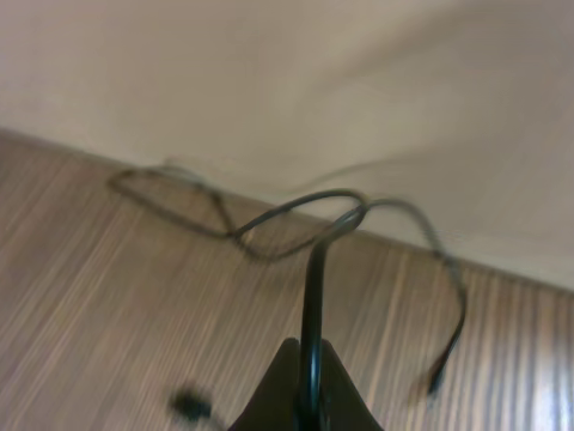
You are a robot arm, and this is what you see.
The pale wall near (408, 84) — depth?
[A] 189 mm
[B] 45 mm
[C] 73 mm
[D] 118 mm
[A] 189 mm
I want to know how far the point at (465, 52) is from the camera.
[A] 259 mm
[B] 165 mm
[B] 165 mm
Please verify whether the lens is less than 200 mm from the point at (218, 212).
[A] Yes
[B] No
[B] No
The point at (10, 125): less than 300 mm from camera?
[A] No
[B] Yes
[A] No
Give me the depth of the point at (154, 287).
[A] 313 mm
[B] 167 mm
[A] 313 mm
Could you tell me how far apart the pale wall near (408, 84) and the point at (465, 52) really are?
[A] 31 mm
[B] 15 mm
[A] 31 mm
